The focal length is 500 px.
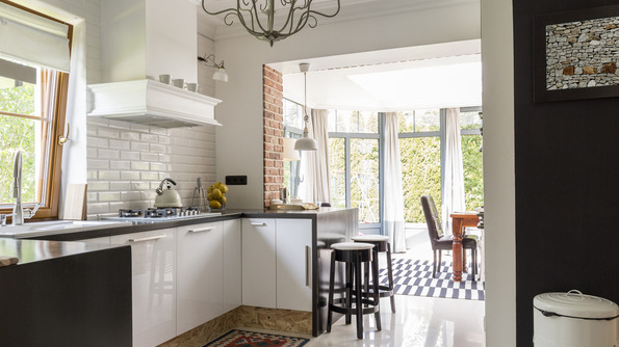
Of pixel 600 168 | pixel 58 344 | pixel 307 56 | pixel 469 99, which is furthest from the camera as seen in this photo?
pixel 469 99

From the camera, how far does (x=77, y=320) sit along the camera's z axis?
56.1 inches

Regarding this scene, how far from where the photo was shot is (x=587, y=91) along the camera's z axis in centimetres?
237

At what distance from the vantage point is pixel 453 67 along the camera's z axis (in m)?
6.69

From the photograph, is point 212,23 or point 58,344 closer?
point 58,344

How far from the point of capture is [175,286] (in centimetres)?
314

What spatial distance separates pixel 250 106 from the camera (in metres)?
4.72

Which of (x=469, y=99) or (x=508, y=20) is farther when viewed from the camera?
(x=469, y=99)

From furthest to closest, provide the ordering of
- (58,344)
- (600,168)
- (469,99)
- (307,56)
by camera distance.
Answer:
(469,99)
(307,56)
(600,168)
(58,344)

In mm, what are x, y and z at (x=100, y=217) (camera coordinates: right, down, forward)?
(-1427, 302, 3293)

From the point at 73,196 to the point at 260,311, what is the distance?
1.75 meters

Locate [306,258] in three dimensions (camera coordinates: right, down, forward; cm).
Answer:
(-3, 66, 385)

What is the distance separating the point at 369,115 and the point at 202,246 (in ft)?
20.2

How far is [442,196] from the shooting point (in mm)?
8880

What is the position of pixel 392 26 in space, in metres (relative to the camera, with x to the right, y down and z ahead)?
(0.71, -1.27, 4.38)

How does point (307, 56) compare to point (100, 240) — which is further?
point (307, 56)

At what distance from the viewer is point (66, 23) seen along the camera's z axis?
325cm

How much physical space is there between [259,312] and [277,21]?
8.57 feet

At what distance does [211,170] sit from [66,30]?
1.96 meters

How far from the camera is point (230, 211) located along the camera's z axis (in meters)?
4.37

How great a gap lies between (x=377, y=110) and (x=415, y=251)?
258 cm

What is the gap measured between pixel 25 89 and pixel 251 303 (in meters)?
2.29

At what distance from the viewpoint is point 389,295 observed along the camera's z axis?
442 centimetres
